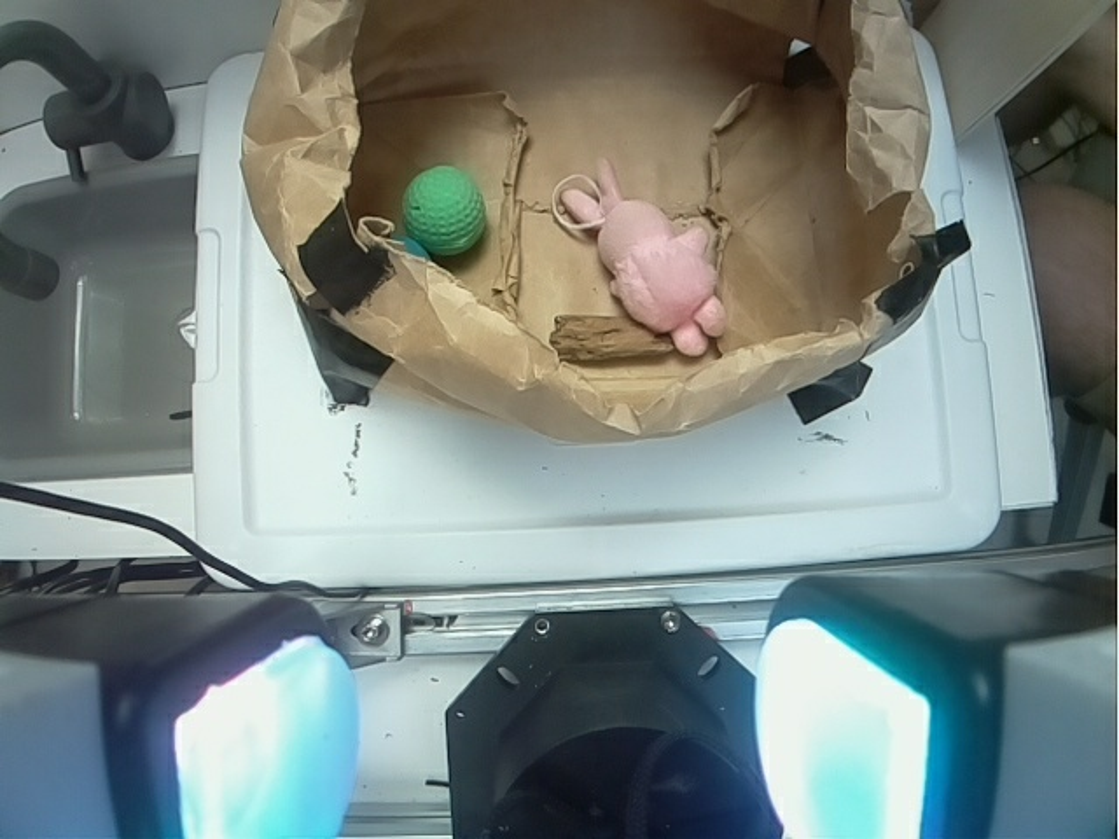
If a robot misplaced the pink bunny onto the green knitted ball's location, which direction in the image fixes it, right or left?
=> right
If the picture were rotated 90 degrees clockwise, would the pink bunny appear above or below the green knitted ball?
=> below
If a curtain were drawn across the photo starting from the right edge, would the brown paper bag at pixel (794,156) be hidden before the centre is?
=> yes
